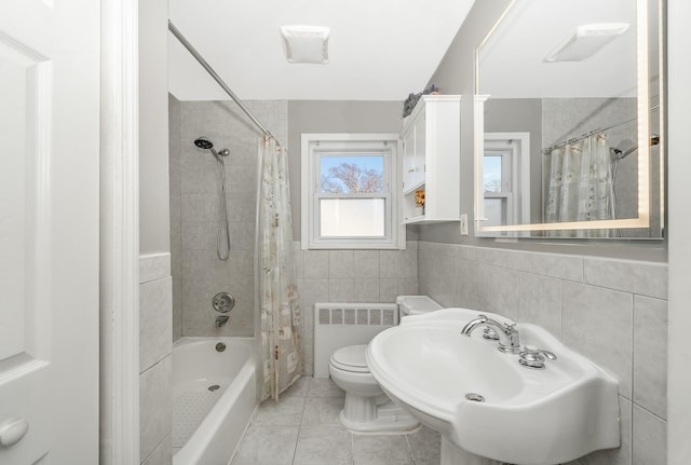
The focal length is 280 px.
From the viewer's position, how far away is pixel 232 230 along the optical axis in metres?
2.34

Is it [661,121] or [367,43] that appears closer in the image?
[661,121]

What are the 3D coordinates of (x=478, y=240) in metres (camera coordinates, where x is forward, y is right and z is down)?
(1.36, 0.65, 0.04)

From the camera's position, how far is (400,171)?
7.75 ft

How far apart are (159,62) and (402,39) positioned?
136cm

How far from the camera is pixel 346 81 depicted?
6.74ft

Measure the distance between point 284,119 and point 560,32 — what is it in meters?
1.91

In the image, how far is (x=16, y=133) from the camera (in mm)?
462

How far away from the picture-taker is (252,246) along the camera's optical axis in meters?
2.36

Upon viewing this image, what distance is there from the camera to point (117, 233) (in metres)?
0.62

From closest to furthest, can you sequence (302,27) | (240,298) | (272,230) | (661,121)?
(661,121)
(302,27)
(272,230)
(240,298)

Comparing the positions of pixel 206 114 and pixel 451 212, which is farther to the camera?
pixel 206 114

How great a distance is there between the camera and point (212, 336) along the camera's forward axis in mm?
2316

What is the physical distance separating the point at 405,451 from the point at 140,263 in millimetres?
1633

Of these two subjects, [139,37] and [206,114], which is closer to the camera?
[139,37]

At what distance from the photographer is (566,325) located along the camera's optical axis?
2.70 ft

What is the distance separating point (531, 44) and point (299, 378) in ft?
8.04

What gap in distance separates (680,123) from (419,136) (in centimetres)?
130

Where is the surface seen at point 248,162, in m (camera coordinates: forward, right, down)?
(2.35, -0.81, -0.59)

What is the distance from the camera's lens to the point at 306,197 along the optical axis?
234 centimetres

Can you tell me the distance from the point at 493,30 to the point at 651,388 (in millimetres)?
1330

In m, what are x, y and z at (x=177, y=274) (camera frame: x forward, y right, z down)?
(2.27, -1.37, 0.34)

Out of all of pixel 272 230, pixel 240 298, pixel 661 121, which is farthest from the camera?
pixel 240 298
